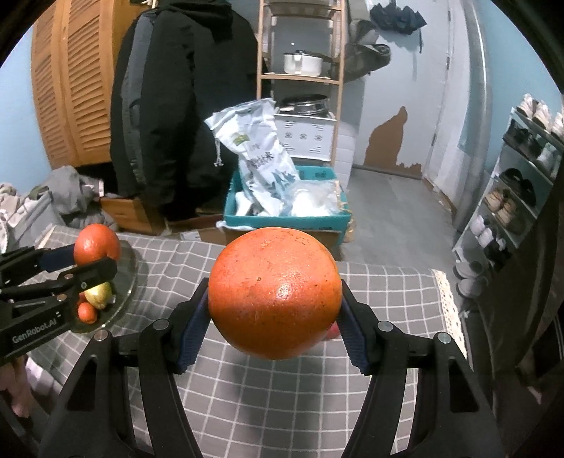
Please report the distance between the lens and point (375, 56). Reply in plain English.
In this image, the depth of point (375, 56) is roughly 20.6 inches.

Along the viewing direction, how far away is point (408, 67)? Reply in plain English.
The camera sees point (408, 67) at a depth of 39.2 inches.

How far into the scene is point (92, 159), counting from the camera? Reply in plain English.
Point (92, 159) lies at roughly 28.0 inches from the camera.

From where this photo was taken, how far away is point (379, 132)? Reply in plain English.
The image puts point (379, 132) at a depth of 55.0 inches.

